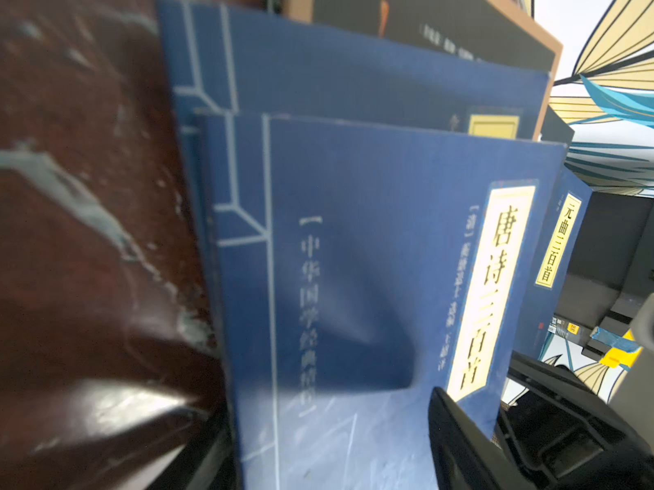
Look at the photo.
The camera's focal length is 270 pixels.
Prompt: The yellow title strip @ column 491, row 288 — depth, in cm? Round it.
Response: The yellow title strip @ column 491, row 288 sits about 11 cm away.

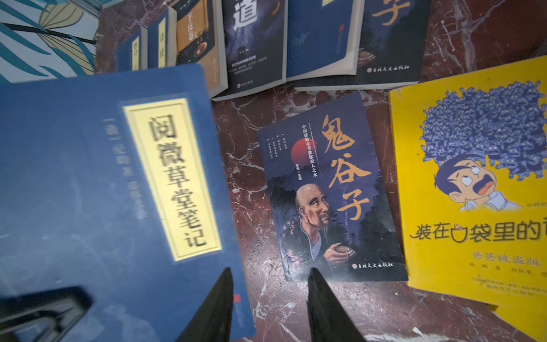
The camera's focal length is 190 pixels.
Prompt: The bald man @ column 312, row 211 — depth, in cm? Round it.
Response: The bald man @ column 312, row 211 sits about 26 cm away.

